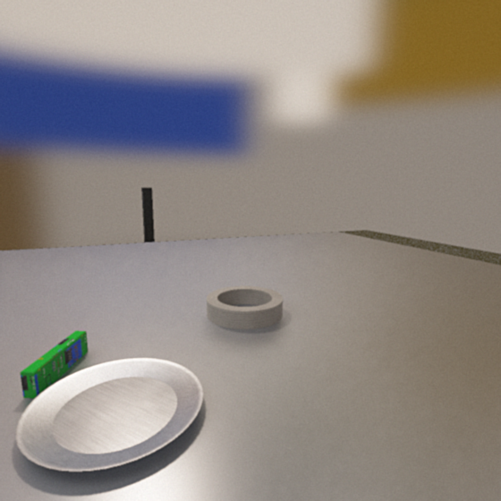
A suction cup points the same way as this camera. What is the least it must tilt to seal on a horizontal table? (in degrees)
79°
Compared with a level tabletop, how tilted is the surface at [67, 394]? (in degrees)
19°
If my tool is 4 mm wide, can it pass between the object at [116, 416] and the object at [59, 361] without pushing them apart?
yes
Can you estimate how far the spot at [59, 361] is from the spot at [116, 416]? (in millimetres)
93 mm
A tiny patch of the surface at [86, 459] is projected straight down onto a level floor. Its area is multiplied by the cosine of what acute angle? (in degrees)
20°
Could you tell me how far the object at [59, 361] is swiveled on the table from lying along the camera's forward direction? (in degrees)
3°
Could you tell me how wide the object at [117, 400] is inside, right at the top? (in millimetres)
130 mm
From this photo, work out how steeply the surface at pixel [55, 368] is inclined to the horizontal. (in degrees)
90°
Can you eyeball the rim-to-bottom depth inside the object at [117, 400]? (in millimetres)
7 mm
